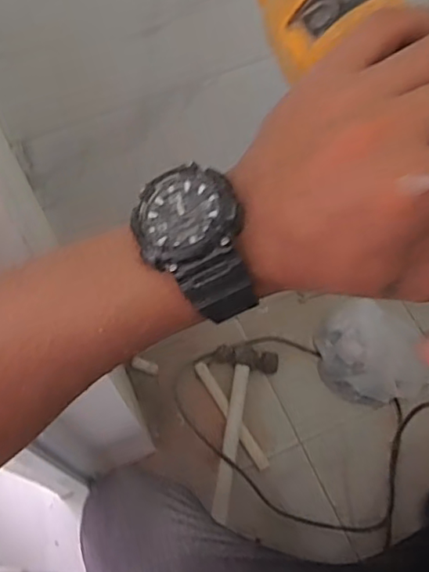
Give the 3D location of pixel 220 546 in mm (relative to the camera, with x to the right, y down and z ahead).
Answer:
(6, 297, 654)

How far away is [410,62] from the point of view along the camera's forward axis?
0.20 m

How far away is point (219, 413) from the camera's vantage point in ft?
3.23

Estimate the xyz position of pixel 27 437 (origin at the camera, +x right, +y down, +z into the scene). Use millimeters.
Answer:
(-91, 74, 274)

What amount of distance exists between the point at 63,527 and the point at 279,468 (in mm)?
362

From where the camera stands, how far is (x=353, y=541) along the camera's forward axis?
0.91 meters

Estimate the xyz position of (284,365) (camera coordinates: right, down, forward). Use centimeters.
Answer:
(12.6, 14.3, 102.9)

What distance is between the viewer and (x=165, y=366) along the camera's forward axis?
101.7 cm

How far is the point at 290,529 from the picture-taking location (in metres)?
0.93

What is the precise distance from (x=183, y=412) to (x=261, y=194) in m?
0.79

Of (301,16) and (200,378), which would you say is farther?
(200,378)

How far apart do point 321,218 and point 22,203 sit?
37.7 centimetres

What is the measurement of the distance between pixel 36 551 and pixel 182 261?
80.7 cm

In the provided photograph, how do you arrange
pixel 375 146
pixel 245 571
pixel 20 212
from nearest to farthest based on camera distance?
pixel 375 146 < pixel 20 212 < pixel 245 571

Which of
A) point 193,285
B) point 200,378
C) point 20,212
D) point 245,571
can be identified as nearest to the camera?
point 193,285

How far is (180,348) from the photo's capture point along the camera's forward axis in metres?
1.04

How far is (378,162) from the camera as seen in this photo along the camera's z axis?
7.67 inches

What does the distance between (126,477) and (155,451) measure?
0.745 feet

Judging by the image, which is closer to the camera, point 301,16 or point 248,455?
point 301,16

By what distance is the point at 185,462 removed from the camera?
38.07 inches

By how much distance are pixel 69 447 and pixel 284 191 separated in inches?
22.94

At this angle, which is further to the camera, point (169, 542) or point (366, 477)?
point (366, 477)

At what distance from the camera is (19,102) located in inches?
18.71
